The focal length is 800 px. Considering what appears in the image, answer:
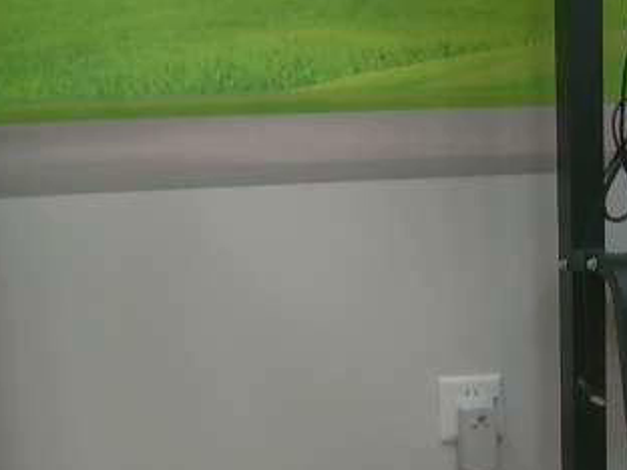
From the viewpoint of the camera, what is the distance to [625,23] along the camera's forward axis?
1.06m

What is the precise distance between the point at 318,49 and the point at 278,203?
19.3 centimetres

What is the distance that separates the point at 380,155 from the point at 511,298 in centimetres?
24.9

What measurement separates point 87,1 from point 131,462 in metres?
0.55

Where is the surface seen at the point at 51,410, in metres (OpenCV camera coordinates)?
(-0.318, 0.213, 0.936)

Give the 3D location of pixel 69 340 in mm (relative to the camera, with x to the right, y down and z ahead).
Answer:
(-294, 128, 942)

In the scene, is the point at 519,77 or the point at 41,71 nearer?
the point at 41,71

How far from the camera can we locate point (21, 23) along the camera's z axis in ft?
3.10

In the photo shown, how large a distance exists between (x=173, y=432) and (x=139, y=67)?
1.450 ft

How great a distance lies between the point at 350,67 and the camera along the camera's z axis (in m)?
1.00

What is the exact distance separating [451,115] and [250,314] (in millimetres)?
353

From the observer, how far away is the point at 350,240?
3.266 feet

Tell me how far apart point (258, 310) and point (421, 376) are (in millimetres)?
226

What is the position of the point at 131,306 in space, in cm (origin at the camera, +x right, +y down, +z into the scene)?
(-22.0, 8.7, 95.4)

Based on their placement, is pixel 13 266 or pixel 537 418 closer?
pixel 13 266

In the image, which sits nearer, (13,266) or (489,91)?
(13,266)

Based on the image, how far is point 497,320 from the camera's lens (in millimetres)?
1021

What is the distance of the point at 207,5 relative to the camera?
97.7cm

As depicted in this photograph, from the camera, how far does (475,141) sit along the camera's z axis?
3.352ft

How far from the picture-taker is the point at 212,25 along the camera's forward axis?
0.98m

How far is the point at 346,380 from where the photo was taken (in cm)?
99.0
